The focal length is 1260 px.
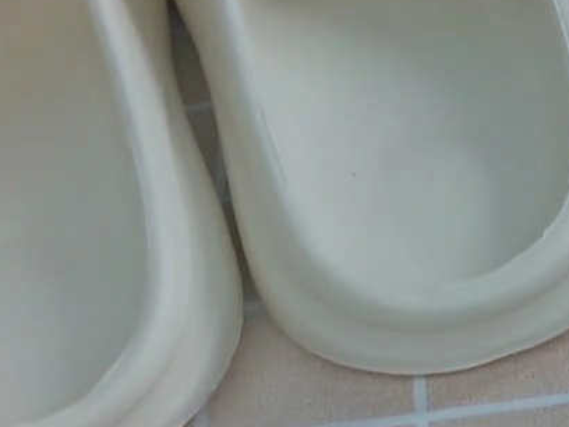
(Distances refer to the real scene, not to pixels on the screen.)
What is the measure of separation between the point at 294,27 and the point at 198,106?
0.134 feet

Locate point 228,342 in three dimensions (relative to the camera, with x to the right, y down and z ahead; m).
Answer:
(-0.015, 0.034, 0.336)

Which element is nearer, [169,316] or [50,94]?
[169,316]

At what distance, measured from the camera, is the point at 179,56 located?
427 mm

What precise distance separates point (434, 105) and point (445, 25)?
3.2 cm

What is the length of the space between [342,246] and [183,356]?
5.0 cm

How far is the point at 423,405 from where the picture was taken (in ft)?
1.053

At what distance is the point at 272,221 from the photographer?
32.2 cm

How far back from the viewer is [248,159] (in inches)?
13.13

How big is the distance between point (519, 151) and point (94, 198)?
120 millimetres

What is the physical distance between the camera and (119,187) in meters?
0.362

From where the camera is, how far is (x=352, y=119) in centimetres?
36.6

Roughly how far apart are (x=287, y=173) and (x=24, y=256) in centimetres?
7.5

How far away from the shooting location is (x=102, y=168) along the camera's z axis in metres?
0.372

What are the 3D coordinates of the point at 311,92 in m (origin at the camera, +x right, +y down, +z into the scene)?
(0.008, -0.035, 0.371)

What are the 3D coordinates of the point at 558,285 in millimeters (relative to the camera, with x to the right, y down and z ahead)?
(68, 18, 311)

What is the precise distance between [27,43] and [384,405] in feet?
0.539

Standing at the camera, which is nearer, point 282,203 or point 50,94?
point 282,203

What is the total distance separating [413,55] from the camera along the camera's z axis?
38.1 centimetres

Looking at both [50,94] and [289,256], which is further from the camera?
[50,94]

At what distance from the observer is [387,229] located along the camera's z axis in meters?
0.337
